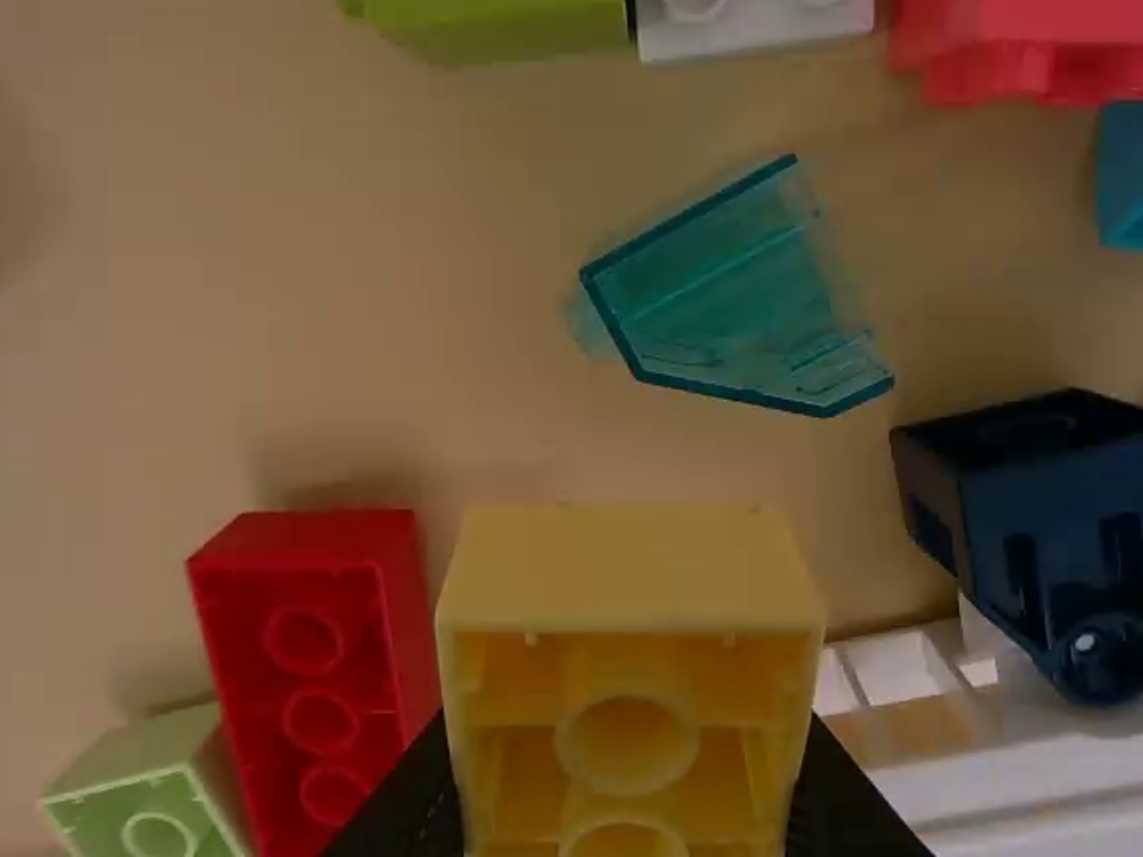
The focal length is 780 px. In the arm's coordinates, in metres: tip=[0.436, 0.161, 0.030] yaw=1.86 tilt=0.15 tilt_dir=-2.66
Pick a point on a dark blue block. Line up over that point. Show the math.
Dark blue block: at (1058, 532)
Where the gripper would land: (608, 740)
Error right in the picture: about 0.062 m
Error up in the picture: about 0.019 m
Picture right, in the arm's axes = (cos(yaw), sin(yaw)) = (cos(1.86), sin(1.86)) = (-0.285, 0.958)
Picture up, in the arm's axes = (-sin(yaw), cos(yaw)) = (-0.958, -0.285)
Move = error right * picture right + error up * picture up = 0.062 * (-0.285, 0.958) + 0.019 * (-0.958, -0.285) = (-0.036, 0.054) m
Target = tip + move = (0.436, 0.161) + (-0.036, 0.054) = (0.400, 0.215) m
Length of the move = sqrt((-0.036)^2 + 0.054^2) = 0.065 m
Lined up already (within 0.02 m)? 0.065 >= 0.02, so no
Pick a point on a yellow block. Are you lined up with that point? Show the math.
Yellow block: at (628, 572)
Where the gripper would land: (608, 740)
Error right in the picture: about 0.003 m
Error up in the picture: about 0.030 m
Picture right, in the arm's axes = (cos(yaw), sin(yaw)) = (cos(1.86), sin(1.86)) = (-0.285, 0.958)
Picture up, in the arm's axes = (-sin(yaw), cos(yaw)) = (-0.958, -0.285)
Move = error right * picture right + error up * picture up = 0.003 * (-0.285, 0.958) + 0.030 * (-0.958, -0.285) = (-0.030, -0.006) m
Target = tip + move = (0.436, 0.161) + (-0.030, -0.006) = (0.406, 0.155) m
Length of the move = sqrt((-0.030)^2 + (-0.006)^2) = 0.031 m
Lined up (within 0.02 m)? 0.031 >= 0.02, so no
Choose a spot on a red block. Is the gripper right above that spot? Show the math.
Red block: at (318, 670)
Where the gripper would land: (608, 740)
Error right in the picture: about -0.048 m
Error up in the picture: about -0.011 m (measured parallel to the ground, though from here the point appears above the landing spot)
Picture right, in the arm's axes = (cos(yaw), sin(yaw)) = (cos(1.86), sin(1.86)) = (-0.285, 0.958)
Picture up, in the arm's axes = (-sin(yaw), cos(yaw)) = (-0.958, -0.285)
Move = error right * picture right + error up * picture up = -0.048 * (-0.285, 0.958) + (-0.011) * (-0.958, -0.285) = (0.024, -0.043) m
Target = tip + move = (0.436, 0.161) + (0.024, -0.043) = (0.460, 0.118) m
Length of the move = sqrt(0.024^2 + (-0.043)^2) = 0.049 m
Lined up (within 0.02 m)? 0.049 >= 0.02, so no
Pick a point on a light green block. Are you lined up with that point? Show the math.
Light green block: at (154, 820)
Where the gripper would land: (608, 740)
Error right in the picture: about -0.087 m
Error up in the picture: about -0.048 m
Picture right, in the arm's axes = (cos(yaw), sin(yaw)) = (cos(1.86), sin(1.86)) = (-0.285, 0.958)
Picture up, in the arm's axes = (-sin(yaw), cos(yaw)) = (-0.958, -0.285)
Move = error right * picture right + error up * picture up = -0.087 * (-0.285, 0.958) + (-0.048) * (-0.958, -0.285) = (0.071, -0.070) m
Target = tip + move = (0.436, 0.161) + (0.071, -0.070) = (0.507, 0.091) m
Length of the move = sqrt(0.071^2 + (-0.070)^2) = 0.100 m
Lined up (within 0.02 m)? 0.100 >= 0.02, so no
